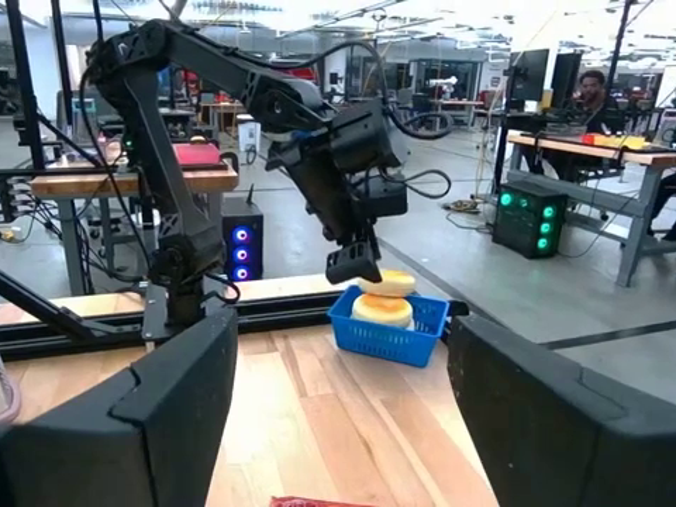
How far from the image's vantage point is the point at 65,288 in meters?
2.440

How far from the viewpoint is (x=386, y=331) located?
24.35 inches

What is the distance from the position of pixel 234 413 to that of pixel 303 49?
505.2cm

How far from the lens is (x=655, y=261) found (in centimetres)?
352.7

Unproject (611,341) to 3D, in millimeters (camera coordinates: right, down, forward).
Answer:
(1381, 446, 2408)

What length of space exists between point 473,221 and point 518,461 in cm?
444.4

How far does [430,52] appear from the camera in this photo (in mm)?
5028

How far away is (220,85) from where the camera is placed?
0.522 meters

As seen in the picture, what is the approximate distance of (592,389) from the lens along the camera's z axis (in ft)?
0.229

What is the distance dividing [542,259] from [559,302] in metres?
0.711

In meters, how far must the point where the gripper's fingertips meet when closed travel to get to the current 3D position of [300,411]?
0.451

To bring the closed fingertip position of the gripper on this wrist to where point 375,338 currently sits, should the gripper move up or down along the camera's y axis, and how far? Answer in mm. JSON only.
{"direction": "down", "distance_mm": 98}

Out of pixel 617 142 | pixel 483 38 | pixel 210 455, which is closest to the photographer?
pixel 210 455

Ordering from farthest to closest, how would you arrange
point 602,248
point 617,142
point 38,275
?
point 602,248
point 617,142
point 38,275

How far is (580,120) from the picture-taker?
11.453 ft

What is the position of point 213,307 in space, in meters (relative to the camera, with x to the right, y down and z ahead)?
(-0.191, 0.083, 0.686)

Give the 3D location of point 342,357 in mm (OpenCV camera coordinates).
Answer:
(6, 144, 640)

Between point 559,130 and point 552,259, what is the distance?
38.04 inches

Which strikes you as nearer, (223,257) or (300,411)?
(300,411)

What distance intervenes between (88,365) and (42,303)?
102 mm

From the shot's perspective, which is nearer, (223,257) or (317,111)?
(317,111)

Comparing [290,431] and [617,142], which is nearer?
[290,431]

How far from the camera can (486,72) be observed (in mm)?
5067

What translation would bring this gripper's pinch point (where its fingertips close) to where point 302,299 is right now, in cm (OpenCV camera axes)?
(-6.3, 5.8, 64.8)

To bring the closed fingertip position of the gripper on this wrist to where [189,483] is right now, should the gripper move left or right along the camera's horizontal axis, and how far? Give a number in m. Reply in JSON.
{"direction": "left", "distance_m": 0.026}

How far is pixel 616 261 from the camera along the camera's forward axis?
3.492 meters

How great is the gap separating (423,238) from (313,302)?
123.42 inches
